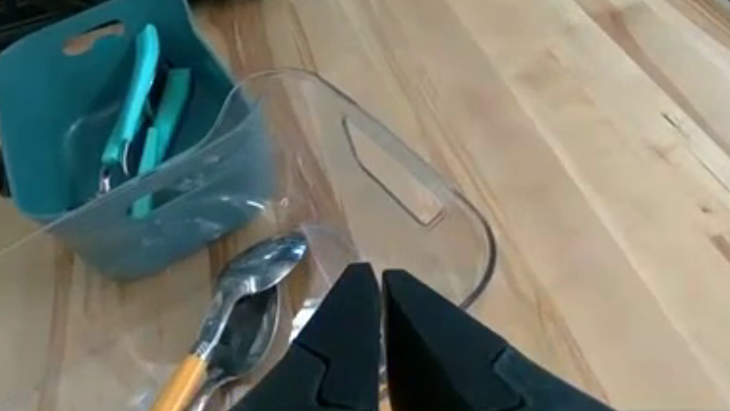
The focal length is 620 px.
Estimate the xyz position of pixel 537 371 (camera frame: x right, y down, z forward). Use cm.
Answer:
(1.9, 1.8, 7.0)

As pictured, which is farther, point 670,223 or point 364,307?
point 670,223

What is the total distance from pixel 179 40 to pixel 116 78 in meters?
0.057

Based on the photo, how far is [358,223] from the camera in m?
0.371

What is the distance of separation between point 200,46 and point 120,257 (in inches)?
7.34

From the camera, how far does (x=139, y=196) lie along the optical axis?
12.10 inches

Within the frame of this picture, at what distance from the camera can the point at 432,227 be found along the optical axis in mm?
363

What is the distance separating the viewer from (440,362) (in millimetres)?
71

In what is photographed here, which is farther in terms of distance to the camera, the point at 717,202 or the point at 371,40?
the point at 371,40

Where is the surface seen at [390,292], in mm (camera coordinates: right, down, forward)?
(4, 13, 92)

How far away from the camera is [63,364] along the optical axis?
33.5 centimetres

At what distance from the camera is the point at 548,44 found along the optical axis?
458 millimetres

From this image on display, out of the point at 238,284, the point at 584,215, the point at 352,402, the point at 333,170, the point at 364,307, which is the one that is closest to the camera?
the point at 352,402

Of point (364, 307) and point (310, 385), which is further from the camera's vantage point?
point (364, 307)

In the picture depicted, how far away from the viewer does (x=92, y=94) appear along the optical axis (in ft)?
1.503

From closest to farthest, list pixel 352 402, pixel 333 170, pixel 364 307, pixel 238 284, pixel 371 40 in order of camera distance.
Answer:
1. pixel 352 402
2. pixel 364 307
3. pixel 238 284
4. pixel 333 170
5. pixel 371 40

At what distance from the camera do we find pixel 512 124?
0.410 meters

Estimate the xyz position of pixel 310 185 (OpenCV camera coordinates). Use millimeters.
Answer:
(-36, -13, 398)

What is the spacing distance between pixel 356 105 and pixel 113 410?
243 millimetres

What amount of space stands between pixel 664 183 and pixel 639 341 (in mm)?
106

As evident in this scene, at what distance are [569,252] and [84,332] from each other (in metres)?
0.276

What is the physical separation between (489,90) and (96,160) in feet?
0.933

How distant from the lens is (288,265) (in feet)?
1.112
